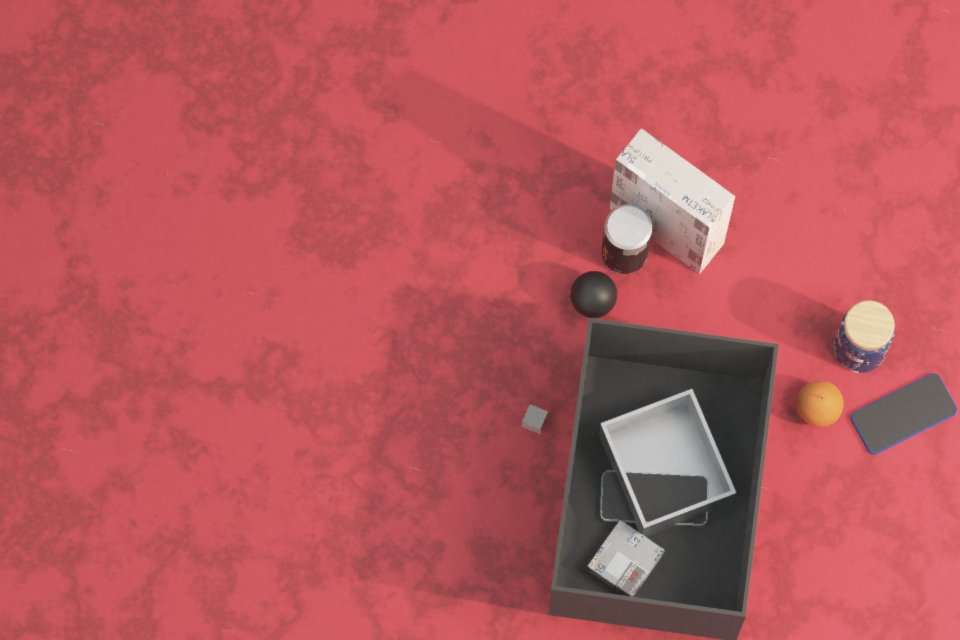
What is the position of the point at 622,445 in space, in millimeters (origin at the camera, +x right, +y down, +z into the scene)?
(199, 175, 4623)

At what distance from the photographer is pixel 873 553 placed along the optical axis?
180.54 inches

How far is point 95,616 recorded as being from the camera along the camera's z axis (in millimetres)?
4559

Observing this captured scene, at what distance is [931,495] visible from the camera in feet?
15.123

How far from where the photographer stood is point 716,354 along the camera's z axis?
14.980 feet

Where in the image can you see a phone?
(904,413)

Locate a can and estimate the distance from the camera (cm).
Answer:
[626,239], 458.7 cm

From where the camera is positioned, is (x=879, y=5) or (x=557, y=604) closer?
(x=557, y=604)

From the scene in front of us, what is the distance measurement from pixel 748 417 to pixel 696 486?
127mm

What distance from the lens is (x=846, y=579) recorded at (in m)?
4.575

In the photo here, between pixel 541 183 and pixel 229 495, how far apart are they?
632 millimetres

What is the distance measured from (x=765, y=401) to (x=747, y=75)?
529mm

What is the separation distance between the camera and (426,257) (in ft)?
15.444

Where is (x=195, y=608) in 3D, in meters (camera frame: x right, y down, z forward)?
(-0.391, 0.397, 4.562)

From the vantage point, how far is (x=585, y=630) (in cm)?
455.4

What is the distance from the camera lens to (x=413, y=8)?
15.799 feet

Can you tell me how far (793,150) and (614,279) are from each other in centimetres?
32.3
